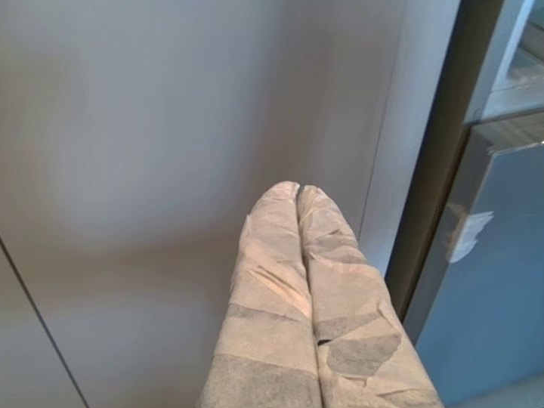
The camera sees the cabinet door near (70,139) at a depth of 45.6 cm.
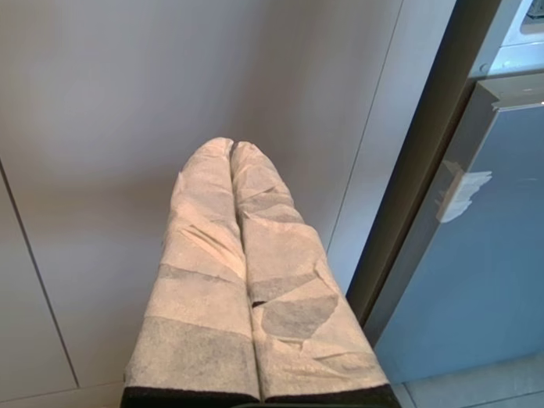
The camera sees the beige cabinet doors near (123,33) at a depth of 46.5 cm.
